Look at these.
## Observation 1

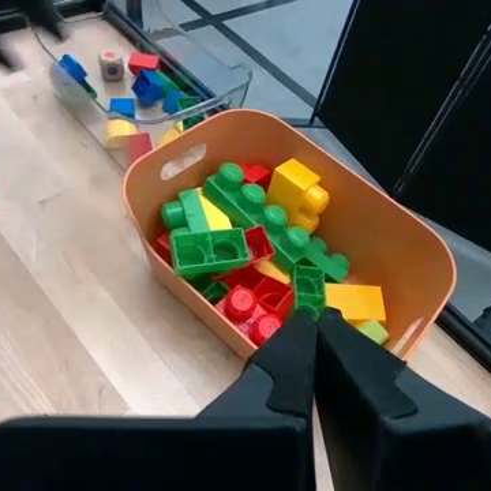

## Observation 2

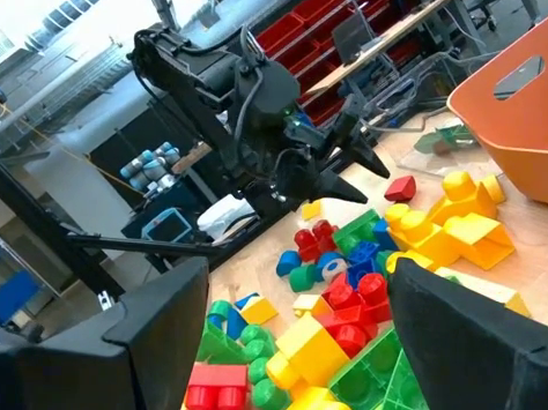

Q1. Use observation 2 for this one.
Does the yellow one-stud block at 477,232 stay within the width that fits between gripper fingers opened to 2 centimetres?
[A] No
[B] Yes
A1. [A]

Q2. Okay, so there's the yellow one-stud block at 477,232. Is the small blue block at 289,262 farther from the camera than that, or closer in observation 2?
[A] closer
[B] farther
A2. [B]

